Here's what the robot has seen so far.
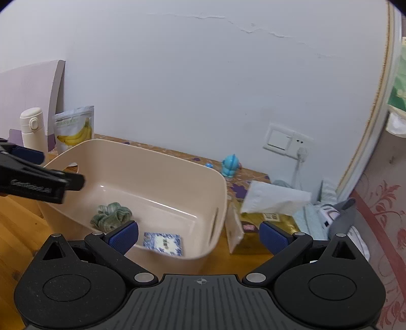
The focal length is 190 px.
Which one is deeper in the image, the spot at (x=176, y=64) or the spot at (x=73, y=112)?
The spot at (x=176, y=64).
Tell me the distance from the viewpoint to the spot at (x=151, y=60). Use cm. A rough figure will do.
49 centimeters.
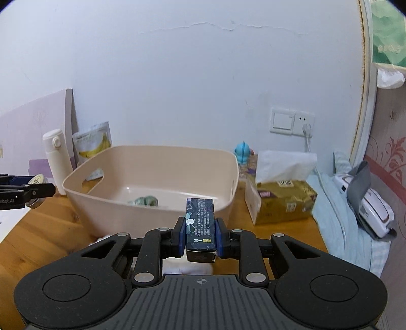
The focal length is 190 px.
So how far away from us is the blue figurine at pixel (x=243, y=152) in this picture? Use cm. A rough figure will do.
57 centimeters.
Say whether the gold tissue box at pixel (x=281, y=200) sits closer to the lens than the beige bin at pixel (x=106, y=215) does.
No.
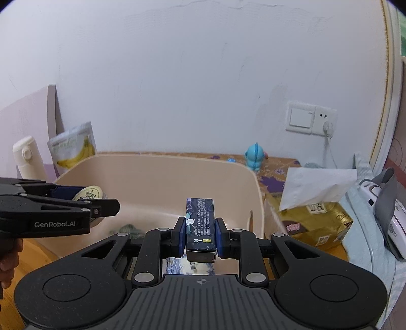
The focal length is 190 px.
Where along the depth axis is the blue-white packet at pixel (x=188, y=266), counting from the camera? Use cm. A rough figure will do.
23 centimeters.
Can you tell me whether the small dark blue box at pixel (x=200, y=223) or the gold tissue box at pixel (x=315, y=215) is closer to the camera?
The small dark blue box.
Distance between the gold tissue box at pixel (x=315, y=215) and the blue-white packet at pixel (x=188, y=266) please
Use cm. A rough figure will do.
19 centimeters.
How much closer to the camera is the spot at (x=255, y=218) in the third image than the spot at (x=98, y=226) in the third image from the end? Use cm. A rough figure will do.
9 centimeters.
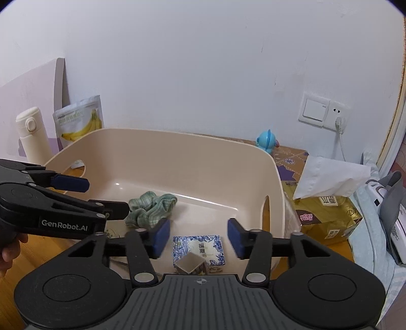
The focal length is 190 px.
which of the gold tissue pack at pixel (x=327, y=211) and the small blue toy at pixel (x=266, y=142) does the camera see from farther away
The small blue toy.
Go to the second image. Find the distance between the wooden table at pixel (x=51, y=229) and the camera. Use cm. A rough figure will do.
32 centimeters.
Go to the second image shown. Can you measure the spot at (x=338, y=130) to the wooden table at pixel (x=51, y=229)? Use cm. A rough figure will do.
96 centimeters.
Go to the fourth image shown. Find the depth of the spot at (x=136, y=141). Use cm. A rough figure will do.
30 centimeters.
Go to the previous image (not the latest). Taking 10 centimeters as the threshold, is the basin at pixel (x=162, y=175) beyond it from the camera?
Yes.
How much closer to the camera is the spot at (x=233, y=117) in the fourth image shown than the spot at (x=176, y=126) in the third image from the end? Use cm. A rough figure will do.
14 centimeters.
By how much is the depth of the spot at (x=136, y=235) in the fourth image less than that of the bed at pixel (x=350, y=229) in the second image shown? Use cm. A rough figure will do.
26 centimeters.
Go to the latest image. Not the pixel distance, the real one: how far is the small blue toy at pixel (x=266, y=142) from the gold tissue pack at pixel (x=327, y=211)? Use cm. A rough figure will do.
25 centimeters.
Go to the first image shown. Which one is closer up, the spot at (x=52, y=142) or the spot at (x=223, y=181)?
The spot at (x=223, y=181).
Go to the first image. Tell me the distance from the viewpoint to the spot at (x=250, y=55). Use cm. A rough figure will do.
46 centimeters.
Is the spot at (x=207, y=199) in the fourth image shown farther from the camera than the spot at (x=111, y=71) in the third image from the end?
No.
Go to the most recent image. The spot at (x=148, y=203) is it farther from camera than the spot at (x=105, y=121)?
No.
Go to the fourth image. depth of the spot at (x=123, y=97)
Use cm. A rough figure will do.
52 centimeters.
